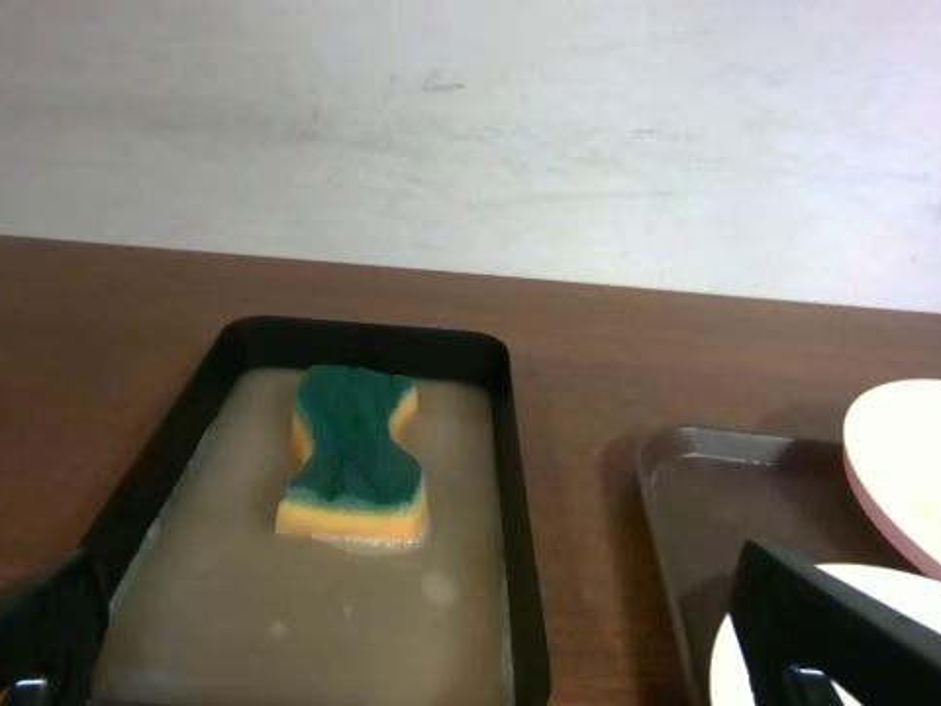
- distance, fingertips to the sponge at 353,501: 21.9 cm
